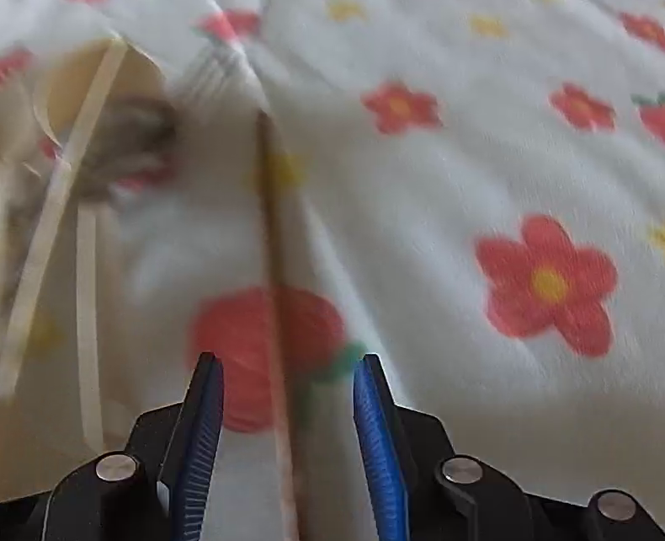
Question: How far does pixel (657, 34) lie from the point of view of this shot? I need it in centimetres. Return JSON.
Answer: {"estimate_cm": 28.0}

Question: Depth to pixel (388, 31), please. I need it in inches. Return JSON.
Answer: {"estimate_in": 10.0}

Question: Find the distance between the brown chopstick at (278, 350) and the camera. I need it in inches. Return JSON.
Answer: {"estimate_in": 6.0}

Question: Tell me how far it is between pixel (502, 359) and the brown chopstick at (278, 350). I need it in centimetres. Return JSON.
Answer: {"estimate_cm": 6.9}

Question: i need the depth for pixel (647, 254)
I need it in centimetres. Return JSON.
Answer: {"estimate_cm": 17.7}

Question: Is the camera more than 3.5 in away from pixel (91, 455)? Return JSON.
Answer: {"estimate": true}

